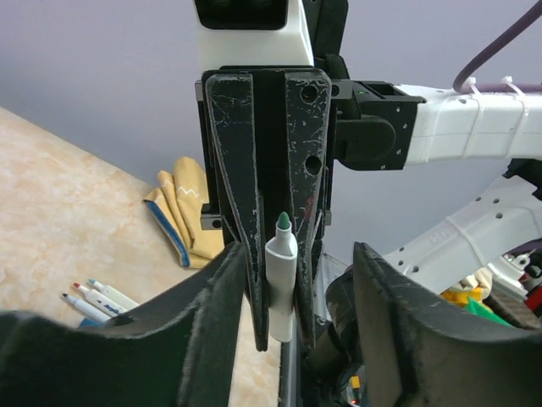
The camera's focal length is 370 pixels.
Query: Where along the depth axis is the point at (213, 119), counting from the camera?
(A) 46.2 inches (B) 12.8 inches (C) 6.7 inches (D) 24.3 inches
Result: (C) 6.7 inches
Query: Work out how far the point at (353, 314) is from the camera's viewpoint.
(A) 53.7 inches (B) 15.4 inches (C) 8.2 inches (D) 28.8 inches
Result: (B) 15.4 inches
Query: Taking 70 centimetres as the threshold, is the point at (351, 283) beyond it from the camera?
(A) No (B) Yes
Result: (A) No
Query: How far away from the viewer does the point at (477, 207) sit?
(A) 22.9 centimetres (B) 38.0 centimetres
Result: (B) 38.0 centimetres
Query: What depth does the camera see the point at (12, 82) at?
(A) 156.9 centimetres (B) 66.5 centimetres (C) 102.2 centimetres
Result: (B) 66.5 centimetres
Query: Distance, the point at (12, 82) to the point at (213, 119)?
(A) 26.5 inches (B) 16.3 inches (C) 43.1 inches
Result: (A) 26.5 inches
